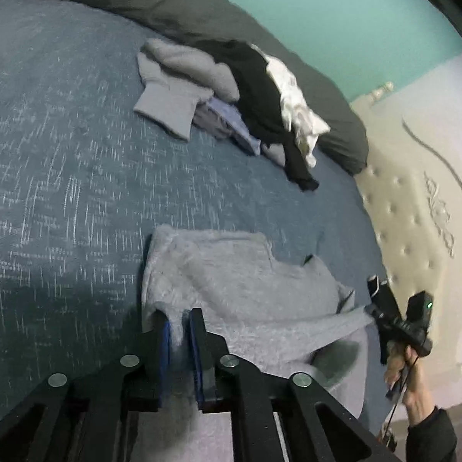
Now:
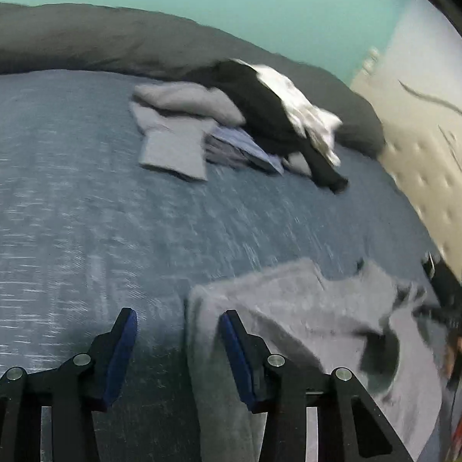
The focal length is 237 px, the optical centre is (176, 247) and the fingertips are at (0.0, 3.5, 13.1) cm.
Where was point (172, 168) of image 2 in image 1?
[161, 120]
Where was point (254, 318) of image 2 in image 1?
[205, 269]
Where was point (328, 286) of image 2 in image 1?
[275, 265]
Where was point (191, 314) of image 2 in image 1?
[152, 248]
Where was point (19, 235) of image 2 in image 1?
[7, 146]
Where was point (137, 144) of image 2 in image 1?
[134, 91]
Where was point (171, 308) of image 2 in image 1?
[133, 241]
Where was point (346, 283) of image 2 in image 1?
[292, 268]
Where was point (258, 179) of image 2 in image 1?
[236, 154]
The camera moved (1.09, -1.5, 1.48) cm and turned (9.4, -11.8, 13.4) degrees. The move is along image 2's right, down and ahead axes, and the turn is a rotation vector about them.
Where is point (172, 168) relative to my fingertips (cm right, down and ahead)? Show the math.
In image 1: (161, 120)
Lens distortion: too large to triangulate
Estimated depth ~ 24.6 cm
Right of the camera ~ -0.5 cm
Down from the camera ~ -8.6 cm
From the fingertips = (right, down, depth) - fingertips = (-0.5, -8.6, 24.6) - (0.0, 3.5, 13.1) = (-0.5, -12.1, 11.5) cm
Is that point where the fingertips would close? no
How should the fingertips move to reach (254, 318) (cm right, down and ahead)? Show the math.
In image 1: (205, 269)
Lens distortion: too large to triangulate
Estimated depth ~ 15.9 cm
Right of the camera ~ 5.6 cm
Down from the camera ~ 5.1 cm
From the fingertips = (right, down, depth) - fingertips = (5.6, 5.1, 15.9) - (0.0, 3.5, 13.1) = (5.6, 1.6, 2.8) cm
Is that point where the fingertips would close? no
